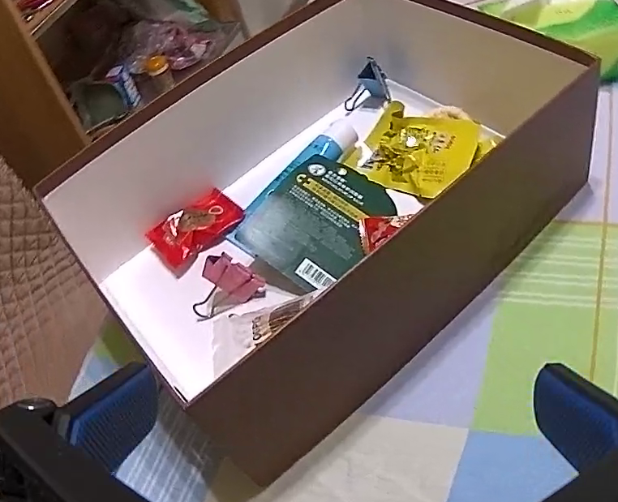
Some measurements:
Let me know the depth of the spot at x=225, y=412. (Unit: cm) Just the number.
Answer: 28.9
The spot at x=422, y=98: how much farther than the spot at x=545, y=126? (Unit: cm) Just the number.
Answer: 20.0
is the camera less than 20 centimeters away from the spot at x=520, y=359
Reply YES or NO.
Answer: NO
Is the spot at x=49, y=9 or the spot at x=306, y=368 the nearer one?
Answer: spot at x=306, y=368
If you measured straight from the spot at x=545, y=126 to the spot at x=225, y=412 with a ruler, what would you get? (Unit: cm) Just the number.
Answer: 25.3
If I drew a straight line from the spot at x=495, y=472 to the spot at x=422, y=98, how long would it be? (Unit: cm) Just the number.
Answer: 35.6
